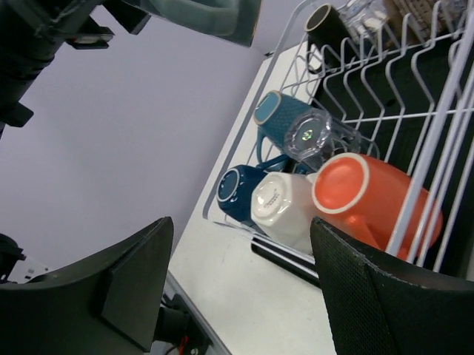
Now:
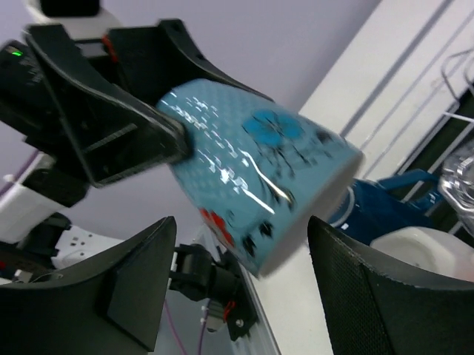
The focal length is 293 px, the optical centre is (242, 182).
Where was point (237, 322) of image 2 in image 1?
[192, 351]
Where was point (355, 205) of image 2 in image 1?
[240, 177]
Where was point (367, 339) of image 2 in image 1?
on the gripper
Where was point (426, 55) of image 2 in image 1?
hidden
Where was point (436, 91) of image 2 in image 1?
hidden
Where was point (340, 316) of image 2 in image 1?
on the gripper
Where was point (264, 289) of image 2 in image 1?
[211, 313]
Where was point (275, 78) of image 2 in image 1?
[189, 141]
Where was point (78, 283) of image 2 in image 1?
on the gripper
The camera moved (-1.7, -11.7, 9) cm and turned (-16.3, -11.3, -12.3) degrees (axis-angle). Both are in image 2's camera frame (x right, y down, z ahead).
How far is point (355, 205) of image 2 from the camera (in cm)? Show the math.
Match in image 1: (240, 177)
Lens distortion: small
With the camera's turn undone = (240, 177) rotated by (16.3, 11.3, 12.3) degrees = (310, 96)
Shift in y = 96 - 205 = -109 px
Pixels from centre = 96 - 182 = -86 px
Depth = (focal length * move down - pixels from centre * move ahead) / shift = (293 * (-11.7) - (-86) * 9) / (-109) = (-3428.1 - (-774)) / (-109) = -2654.1 / (-109) = 24.3 cm
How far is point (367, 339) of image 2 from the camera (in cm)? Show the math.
Match in image 1: it moves with the camera, so can't triangulate
Estimated depth ~ 7.5 cm
